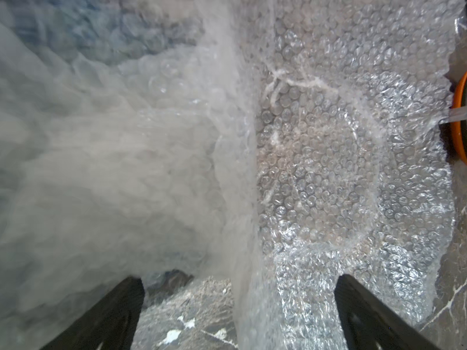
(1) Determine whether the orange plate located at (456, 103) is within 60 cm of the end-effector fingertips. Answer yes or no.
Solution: yes
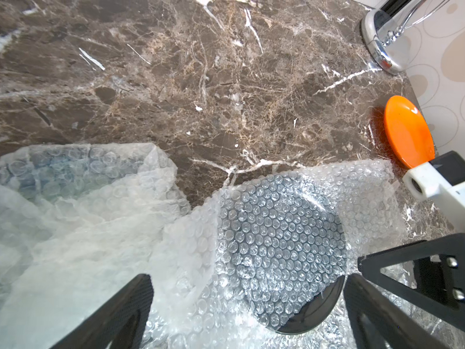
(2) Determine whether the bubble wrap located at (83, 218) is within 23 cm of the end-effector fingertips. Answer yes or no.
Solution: yes
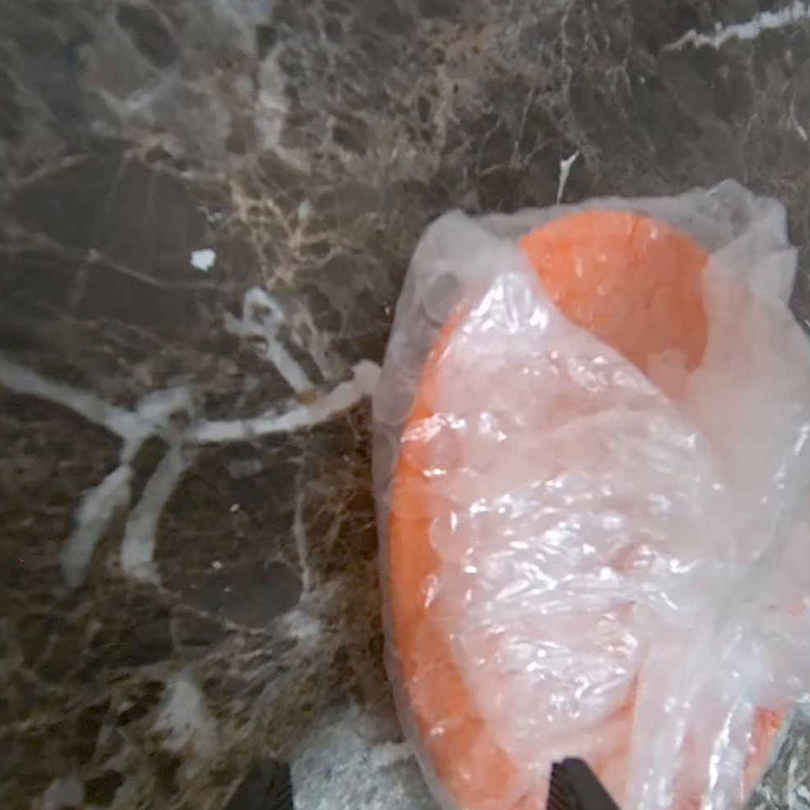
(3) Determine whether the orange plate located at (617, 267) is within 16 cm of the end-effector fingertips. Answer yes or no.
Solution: yes
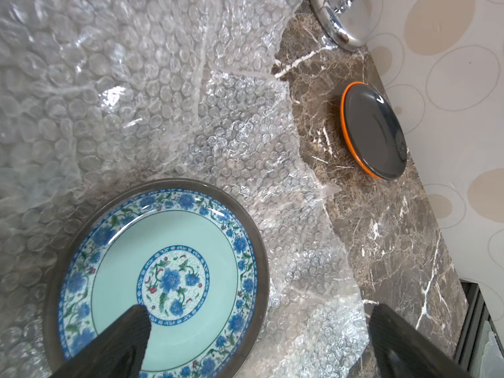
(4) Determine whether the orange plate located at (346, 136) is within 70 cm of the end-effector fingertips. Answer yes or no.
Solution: yes
